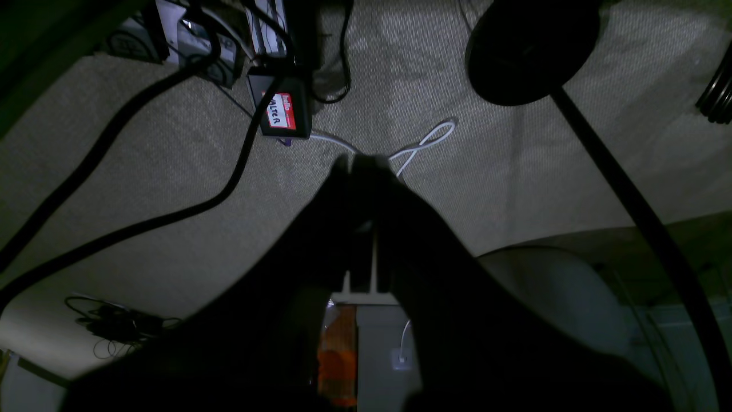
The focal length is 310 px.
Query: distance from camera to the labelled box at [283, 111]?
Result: I'd say 0.562 meters.
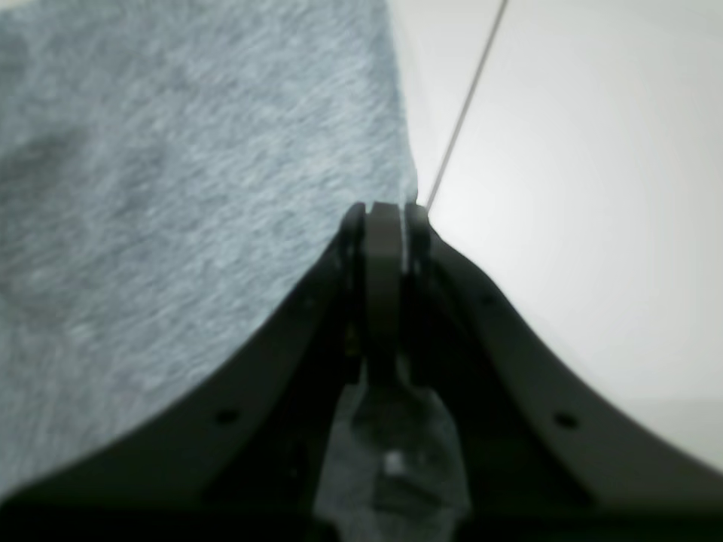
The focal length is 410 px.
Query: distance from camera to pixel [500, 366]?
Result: I'd say 0.062 meters.
